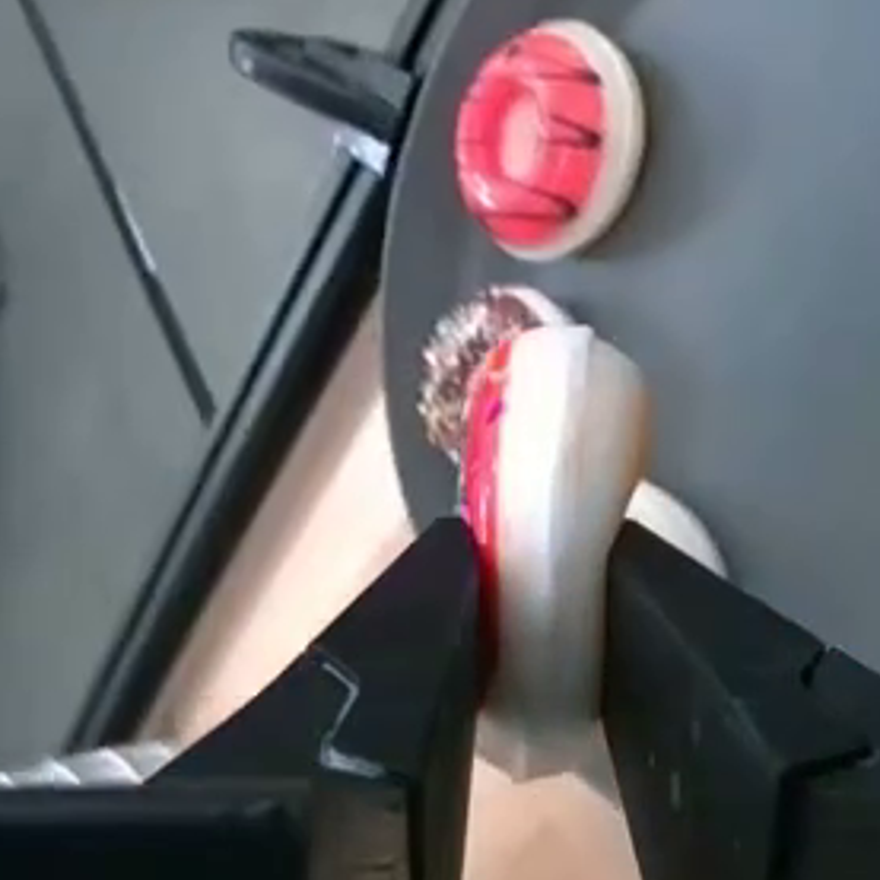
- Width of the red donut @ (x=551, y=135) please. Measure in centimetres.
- 4.6 centimetres
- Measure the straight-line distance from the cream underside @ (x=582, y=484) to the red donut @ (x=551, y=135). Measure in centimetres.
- 13.1 centimetres
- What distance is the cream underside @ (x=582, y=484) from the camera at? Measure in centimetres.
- 9.8 centimetres
